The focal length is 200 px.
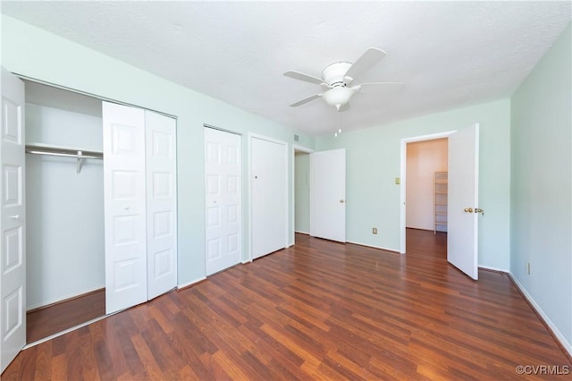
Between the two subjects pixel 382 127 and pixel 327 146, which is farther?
pixel 327 146

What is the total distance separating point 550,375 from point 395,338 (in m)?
0.87

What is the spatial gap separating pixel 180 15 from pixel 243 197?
214cm

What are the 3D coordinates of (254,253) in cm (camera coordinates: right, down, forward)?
(-52, 103, 320)

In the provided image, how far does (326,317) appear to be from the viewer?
1.79 meters

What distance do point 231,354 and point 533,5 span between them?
3.09 m

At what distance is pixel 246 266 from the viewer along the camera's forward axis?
9.80ft

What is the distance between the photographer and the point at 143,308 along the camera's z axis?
77.5 inches

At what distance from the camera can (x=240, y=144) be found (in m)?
3.01

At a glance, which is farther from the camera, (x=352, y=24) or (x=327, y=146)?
(x=327, y=146)

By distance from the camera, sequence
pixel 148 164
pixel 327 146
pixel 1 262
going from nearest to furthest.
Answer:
pixel 1 262, pixel 148 164, pixel 327 146

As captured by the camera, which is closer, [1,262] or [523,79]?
[1,262]

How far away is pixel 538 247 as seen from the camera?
6.13 ft

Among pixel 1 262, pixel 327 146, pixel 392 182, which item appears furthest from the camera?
pixel 327 146

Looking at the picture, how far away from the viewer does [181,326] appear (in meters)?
1.70

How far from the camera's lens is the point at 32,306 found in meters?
1.94

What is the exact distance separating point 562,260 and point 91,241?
4445 mm

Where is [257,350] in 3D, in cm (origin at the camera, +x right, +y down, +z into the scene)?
(-21, 118, 145)

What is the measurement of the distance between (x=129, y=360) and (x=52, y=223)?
1743 mm

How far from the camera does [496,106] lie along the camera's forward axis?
8.80ft

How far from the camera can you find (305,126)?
3785 mm

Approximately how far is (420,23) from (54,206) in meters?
3.70

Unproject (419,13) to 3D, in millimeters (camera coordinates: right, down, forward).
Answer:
(885, -1169, 1302)
